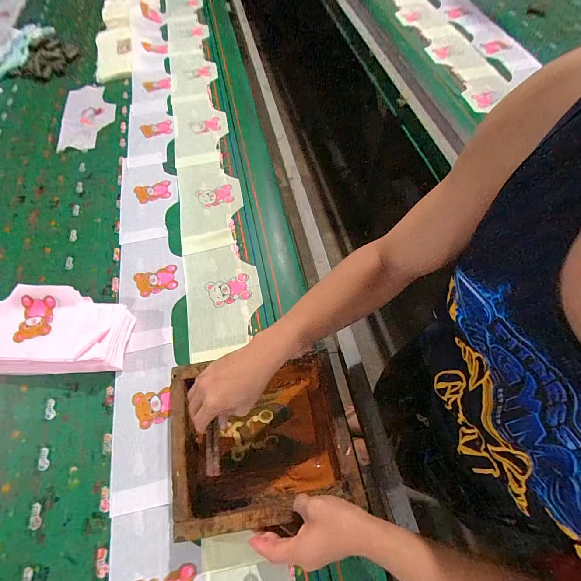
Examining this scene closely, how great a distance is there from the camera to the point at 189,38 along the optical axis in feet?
3.489

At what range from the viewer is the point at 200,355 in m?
0.570

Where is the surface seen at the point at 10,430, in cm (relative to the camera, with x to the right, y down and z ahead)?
(-46.7, 23.3, 52.2)

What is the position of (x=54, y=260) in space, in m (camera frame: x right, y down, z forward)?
(-0.506, -0.065, 0.671)

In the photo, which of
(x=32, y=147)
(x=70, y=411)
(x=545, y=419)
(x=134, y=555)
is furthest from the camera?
(x=32, y=147)

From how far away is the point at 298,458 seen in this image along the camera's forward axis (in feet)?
1.612

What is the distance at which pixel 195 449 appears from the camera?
491 millimetres

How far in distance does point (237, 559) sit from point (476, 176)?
0.558m

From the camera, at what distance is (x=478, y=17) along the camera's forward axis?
3.580ft

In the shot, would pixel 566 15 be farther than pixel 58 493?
Yes

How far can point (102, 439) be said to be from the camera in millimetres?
511

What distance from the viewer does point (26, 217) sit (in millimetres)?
714

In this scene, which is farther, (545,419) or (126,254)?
(126,254)

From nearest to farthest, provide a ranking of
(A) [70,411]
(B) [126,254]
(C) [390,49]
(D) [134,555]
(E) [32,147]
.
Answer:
(D) [134,555] < (A) [70,411] < (B) [126,254] < (E) [32,147] < (C) [390,49]

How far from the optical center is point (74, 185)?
0.771 meters

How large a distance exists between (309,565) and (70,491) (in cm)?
37.8

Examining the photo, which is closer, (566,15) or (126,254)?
(126,254)

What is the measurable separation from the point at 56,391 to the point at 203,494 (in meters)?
0.319

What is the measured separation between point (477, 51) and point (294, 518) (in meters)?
1.370

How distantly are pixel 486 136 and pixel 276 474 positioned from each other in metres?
0.505

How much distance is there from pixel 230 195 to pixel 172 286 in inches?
10.42

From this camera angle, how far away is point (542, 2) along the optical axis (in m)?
1.075

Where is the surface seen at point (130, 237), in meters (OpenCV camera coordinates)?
(-0.355, -0.118, 0.692)
